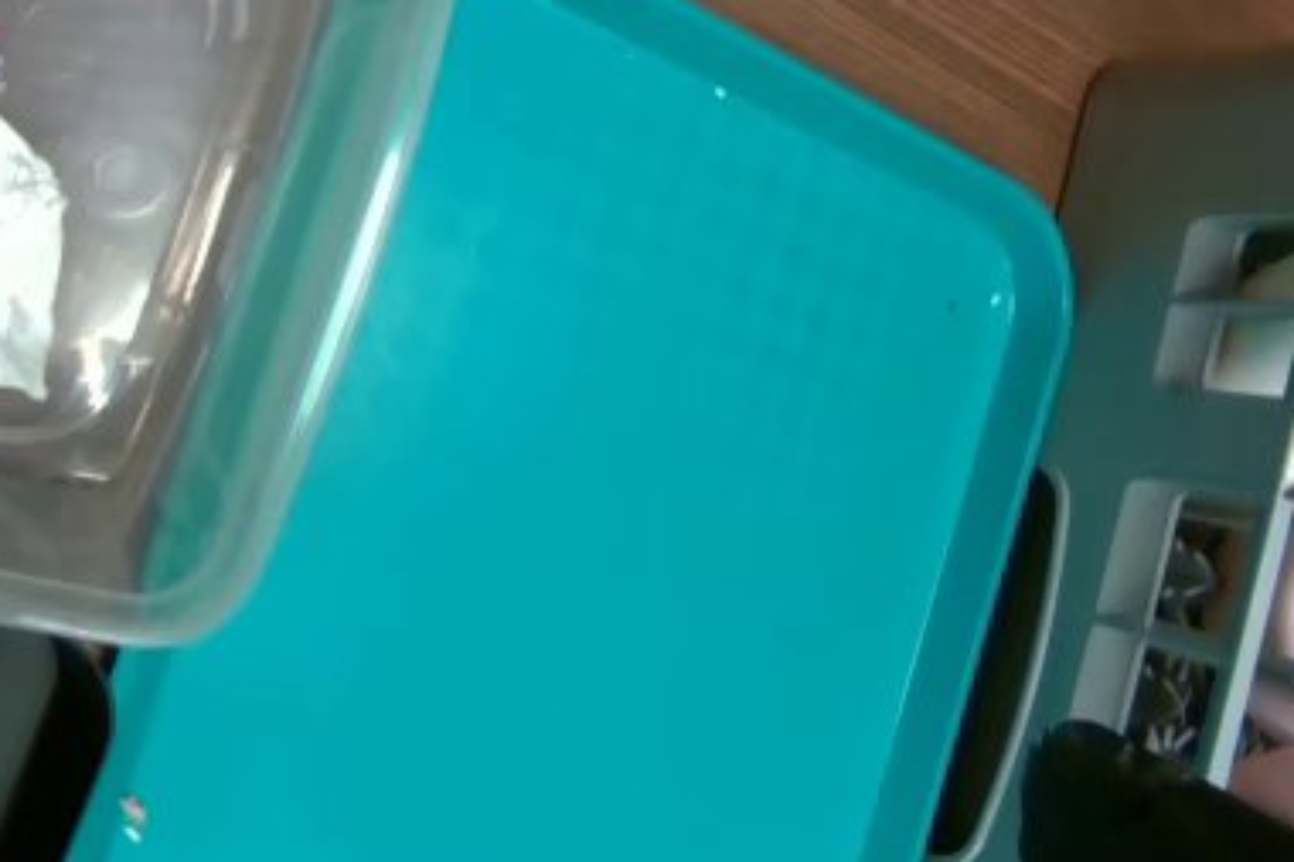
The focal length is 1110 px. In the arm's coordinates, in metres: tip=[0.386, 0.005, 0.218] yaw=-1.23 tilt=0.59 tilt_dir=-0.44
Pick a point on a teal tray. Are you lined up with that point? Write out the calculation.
Teal tray: pixel (546, 747)
Going straight down, the gripper lands at: (211, 512)
Offset right in the image: about 0.124 m
Offset up in the image: about -0.101 m
Image right, in the arm's axes = (cos(yaw), sin(yaw)) = (cos(-1.23), sin(-1.23)) = (0.334, -0.942)
Image up, in the arm's axes = (-sin(yaw), cos(yaw)) = (0.942, 0.334)
Move = offset right * image right + offset up * image up = 0.124 * (0.334, -0.942) + (-0.101) * (0.942, 0.334) = (-0.054, -0.151) m
Target = tip + move = (0.386, 0.005) + (-0.054, -0.151) = (0.332, -0.146) m
Distance to move = sqrt((-0.054)^2 + (-0.151)^2) = 0.160 m
Lined up (within 0.02 m)? 0.160 >= 0.02, so no
